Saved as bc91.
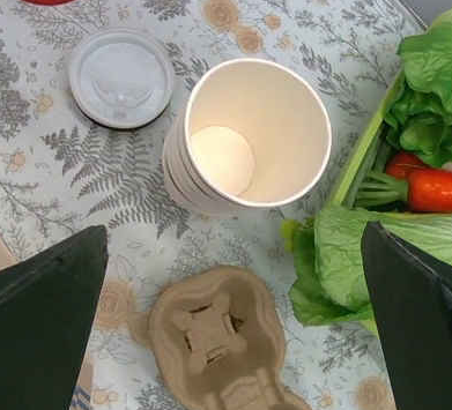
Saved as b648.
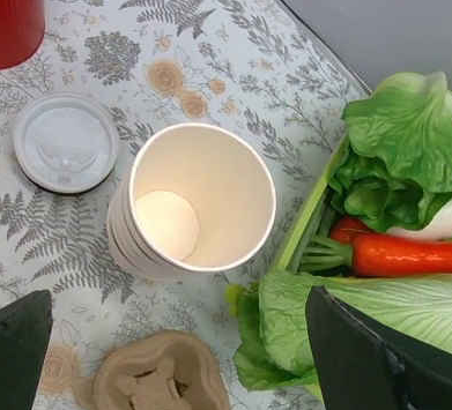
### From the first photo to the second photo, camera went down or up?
Up

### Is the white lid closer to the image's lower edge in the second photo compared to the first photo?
Yes

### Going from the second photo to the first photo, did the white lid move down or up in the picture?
Up

